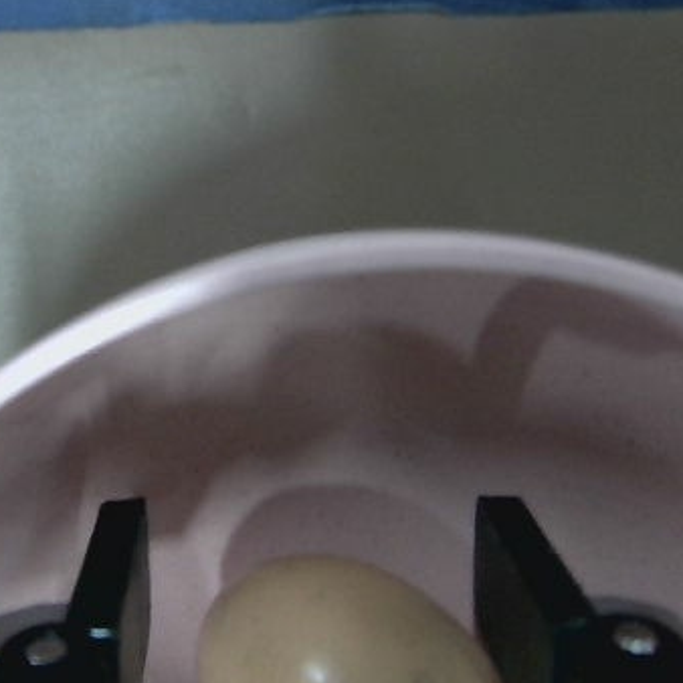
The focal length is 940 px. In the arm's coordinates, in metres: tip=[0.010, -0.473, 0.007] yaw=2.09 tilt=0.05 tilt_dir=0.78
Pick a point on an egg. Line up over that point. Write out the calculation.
Egg: pixel (340, 649)
Going straight down, the gripper lands at: (308, 553)
Offset right in the picture ≈ 0.004 m
Offset up in the picture ≈ -0.007 m
Picture right, in the arm's axes = (cos(yaw), sin(yaw)) = (cos(2.09), sin(2.09)) = (-0.496, 0.868)
Picture up, in the arm's axes = (-sin(yaw), cos(yaw)) = (-0.868, -0.496)
Move = offset right * picture right + offset up * picture up = 0.004 * (-0.496, 0.868) + (-0.007) * (-0.868, -0.496) = (0.004, 0.007) m
Goal = tip + move = (0.010, -0.473) + (0.004, 0.007) = (0.014, -0.466) m
Distance to move = sqrt(0.004^2 + 0.007^2) = 0.008 m
Lined up before moving (within 0.02 m)? 0.008 < 0.02, so yes
